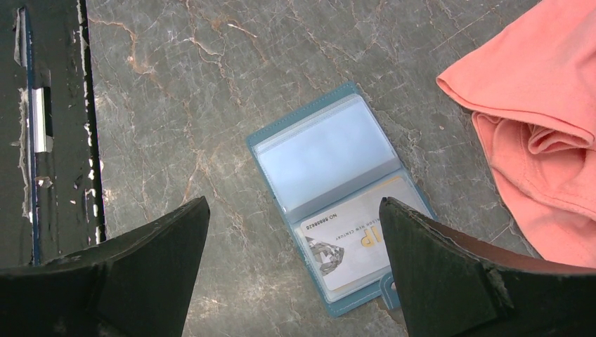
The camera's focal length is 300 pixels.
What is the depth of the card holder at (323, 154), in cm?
23.3
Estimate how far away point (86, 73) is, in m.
0.303
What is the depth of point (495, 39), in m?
0.244
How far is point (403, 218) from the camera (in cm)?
11.7
